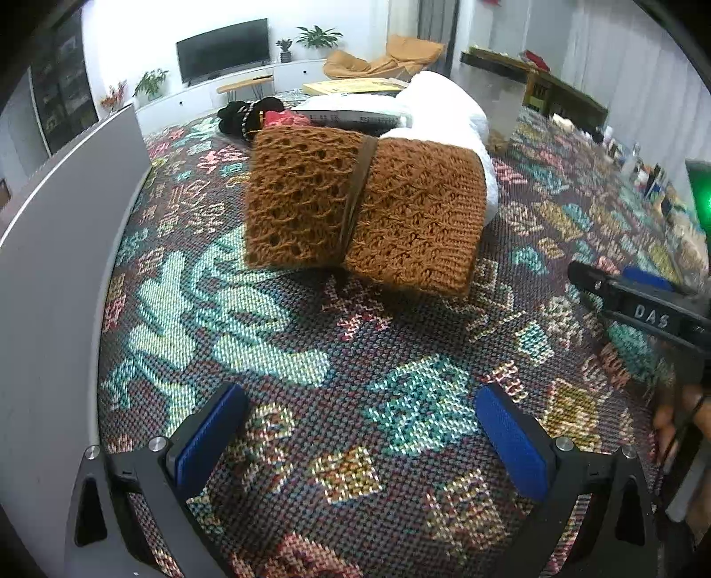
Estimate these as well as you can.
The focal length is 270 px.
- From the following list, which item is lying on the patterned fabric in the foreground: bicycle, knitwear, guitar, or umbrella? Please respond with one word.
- Knitwear
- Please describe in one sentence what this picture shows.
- A gripper with blue-padded jaws is positioned over a dark, colorfully patterned fabric surface on which a folded brown knitted item and several other objects rest, with a television, plants and a tan chair in the background.
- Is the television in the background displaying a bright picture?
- No, its screen is dark.
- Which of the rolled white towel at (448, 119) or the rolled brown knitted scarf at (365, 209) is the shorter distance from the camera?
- the rolled brown knitted scarf
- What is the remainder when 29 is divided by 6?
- The remainder is 5.
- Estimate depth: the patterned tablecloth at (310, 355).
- 0.120 metres
